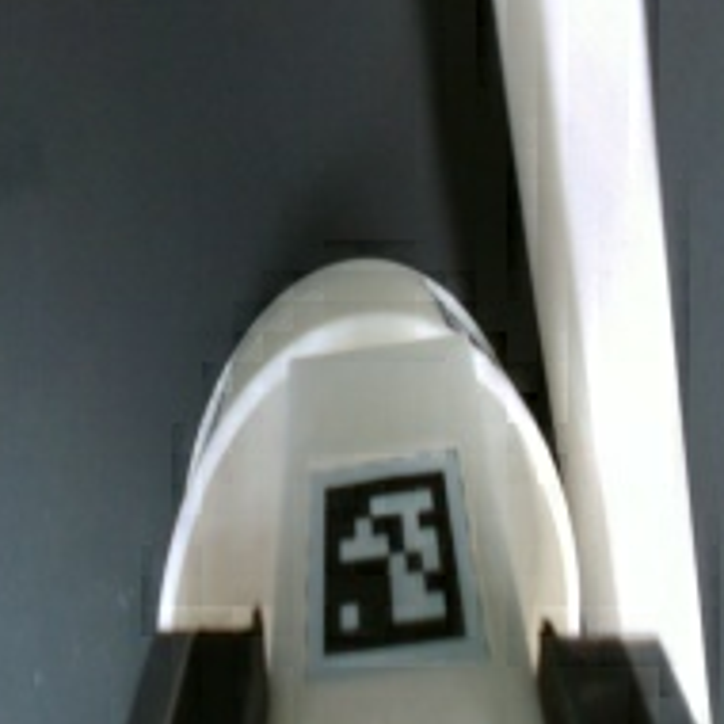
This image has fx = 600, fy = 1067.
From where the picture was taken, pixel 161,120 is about 15 cm away.
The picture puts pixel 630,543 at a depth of 14 cm.
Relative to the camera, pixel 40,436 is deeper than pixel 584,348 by 2 cm.
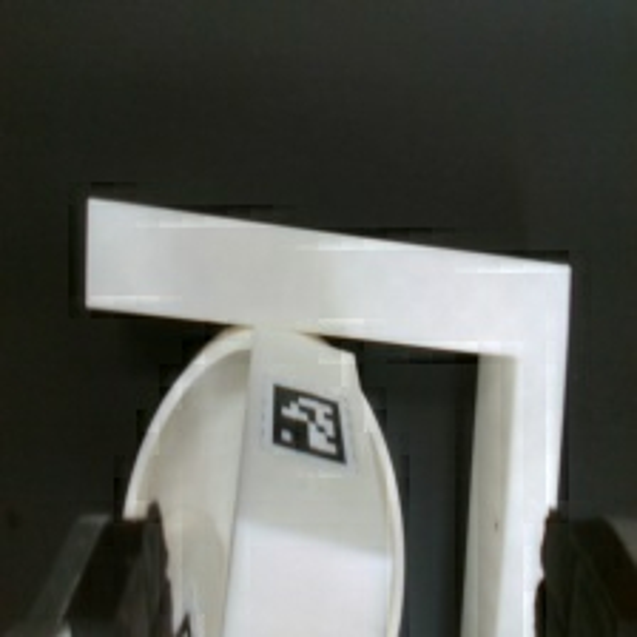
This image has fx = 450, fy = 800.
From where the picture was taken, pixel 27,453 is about 18 cm away.
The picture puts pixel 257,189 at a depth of 18 cm.
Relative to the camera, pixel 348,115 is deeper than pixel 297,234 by 3 cm.
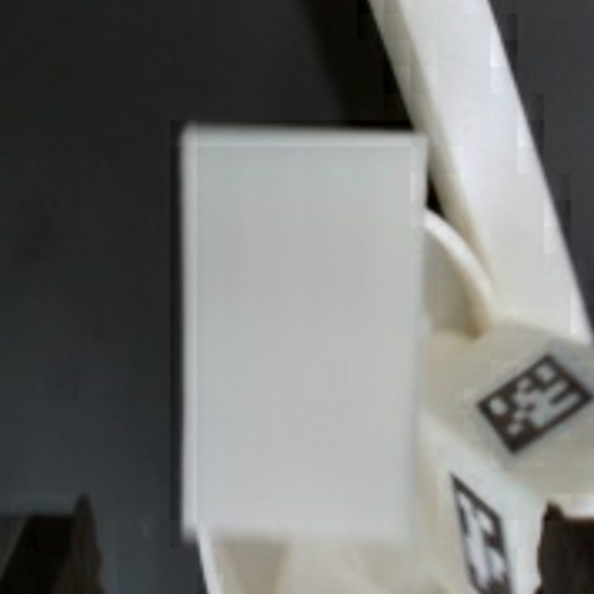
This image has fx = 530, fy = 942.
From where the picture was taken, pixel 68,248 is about 17 cm away.
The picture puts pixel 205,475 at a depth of 8 cm.
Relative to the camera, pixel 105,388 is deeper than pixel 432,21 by 4 cm.
